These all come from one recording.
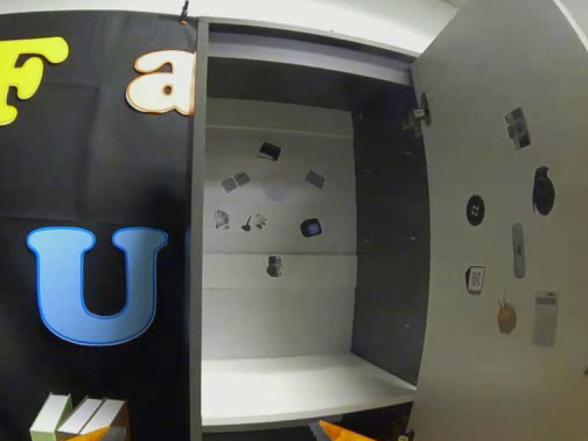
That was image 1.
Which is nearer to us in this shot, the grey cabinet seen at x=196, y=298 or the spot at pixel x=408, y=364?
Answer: the grey cabinet seen at x=196, y=298
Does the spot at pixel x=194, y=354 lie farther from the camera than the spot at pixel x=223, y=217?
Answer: nope
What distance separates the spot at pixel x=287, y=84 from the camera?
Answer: about 0.658 metres
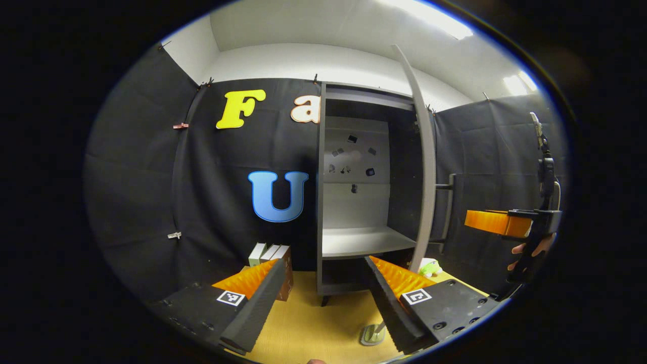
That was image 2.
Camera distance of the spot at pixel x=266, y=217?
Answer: about 0.817 metres
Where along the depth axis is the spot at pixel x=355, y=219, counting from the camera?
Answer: about 0.773 metres
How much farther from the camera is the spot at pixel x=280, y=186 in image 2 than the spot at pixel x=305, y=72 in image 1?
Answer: 0.246 metres
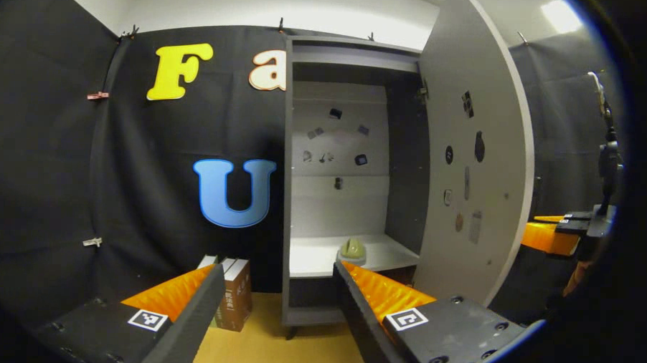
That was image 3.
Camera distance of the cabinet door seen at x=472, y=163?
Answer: about 0.404 metres
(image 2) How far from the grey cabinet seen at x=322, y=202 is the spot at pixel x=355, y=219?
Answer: about 0.402 metres
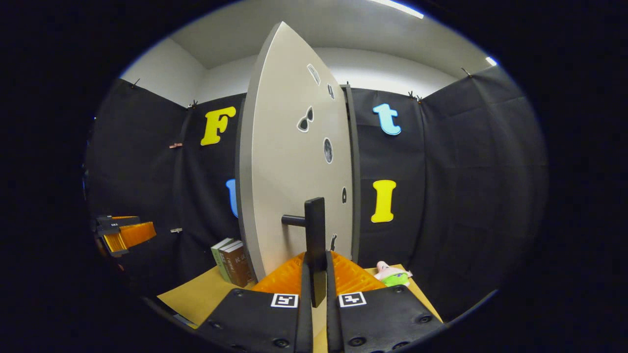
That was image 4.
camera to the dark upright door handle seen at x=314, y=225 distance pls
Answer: about 0.125 metres
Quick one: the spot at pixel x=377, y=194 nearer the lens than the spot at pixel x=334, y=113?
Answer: nope
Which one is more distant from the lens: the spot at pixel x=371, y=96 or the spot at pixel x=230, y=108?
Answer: the spot at pixel x=371, y=96
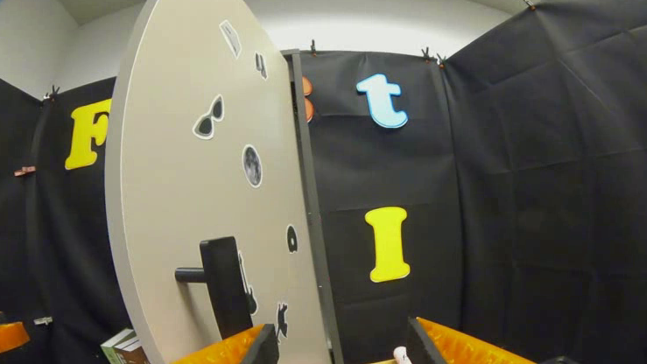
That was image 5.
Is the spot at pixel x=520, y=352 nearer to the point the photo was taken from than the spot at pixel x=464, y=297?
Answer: yep
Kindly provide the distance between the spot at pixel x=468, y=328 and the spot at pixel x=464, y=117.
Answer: about 1.070 metres
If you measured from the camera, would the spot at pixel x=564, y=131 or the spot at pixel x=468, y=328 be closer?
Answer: the spot at pixel x=564, y=131
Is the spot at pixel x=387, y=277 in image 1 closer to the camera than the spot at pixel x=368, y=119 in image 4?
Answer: yep
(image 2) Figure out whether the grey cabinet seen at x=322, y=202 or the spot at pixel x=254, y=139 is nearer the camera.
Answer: the grey cabinet seen at x=322, y=202
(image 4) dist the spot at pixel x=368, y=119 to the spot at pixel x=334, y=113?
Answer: about 0.734 metres
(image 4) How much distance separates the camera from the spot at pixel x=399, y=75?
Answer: about 0.962 metres
